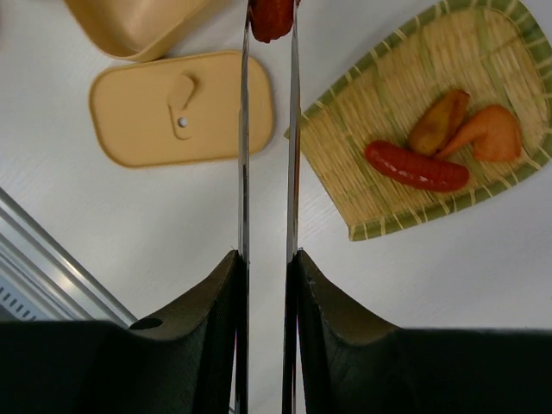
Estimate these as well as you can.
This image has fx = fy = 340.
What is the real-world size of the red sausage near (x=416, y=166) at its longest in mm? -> In real life, the red sausage near (x=416, y=166) is about 92 mm long.
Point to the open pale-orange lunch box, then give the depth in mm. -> (x=130, y=26), 319 mm
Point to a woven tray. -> (x=379, y=113)
